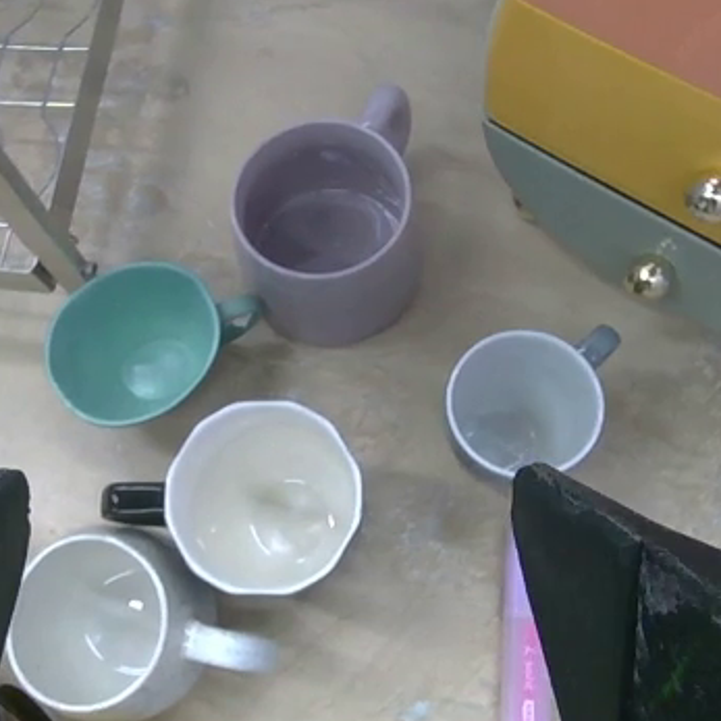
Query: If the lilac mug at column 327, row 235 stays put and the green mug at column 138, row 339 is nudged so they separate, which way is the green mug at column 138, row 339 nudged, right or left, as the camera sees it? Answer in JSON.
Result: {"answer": "left"}
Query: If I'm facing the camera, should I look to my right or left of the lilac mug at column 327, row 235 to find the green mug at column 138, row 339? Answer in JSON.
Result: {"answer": "right"}
